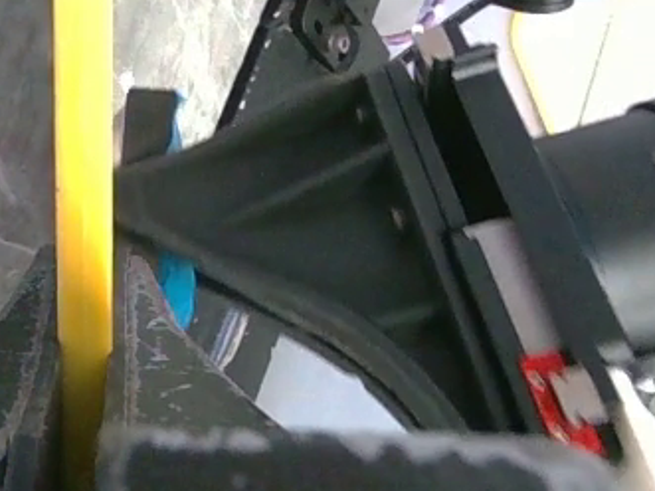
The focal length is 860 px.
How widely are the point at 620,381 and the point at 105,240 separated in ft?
0.361

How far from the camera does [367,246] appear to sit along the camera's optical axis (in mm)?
207

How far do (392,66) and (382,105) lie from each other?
1.1 cm

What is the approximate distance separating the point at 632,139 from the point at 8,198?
237 mm

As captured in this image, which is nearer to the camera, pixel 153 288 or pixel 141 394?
pixel 141 394

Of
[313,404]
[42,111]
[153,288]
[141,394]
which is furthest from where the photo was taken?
[313,404]

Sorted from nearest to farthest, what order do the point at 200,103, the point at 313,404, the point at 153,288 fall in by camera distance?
the point at 153,288 < the point at 200,103 < the point at 313,404

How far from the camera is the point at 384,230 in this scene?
0.681 feet

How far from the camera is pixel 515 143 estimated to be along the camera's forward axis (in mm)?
191

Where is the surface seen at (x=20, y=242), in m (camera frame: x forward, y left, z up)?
(0.347, 0.129, 0.000)

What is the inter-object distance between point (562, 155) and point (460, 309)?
4.3 centimetres

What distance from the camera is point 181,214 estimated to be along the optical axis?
0.708 feet

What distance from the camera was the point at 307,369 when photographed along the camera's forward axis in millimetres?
573

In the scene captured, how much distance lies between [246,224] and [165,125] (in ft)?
0.132

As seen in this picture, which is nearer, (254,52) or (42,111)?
(42,111)

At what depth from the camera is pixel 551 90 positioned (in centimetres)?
87.5

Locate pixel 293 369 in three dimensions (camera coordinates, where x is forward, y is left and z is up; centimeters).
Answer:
(55.7, 2.4, -7.8)

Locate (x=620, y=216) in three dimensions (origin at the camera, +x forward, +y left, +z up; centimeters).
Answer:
(19.3, -5.9, 0.7)

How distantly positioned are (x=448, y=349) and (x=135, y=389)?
116 millimetres

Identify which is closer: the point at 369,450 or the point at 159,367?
the point at 369,450

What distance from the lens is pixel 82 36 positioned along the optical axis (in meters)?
0.090

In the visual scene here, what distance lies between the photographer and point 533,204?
0.610 feet

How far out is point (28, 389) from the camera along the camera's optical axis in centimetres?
8.3
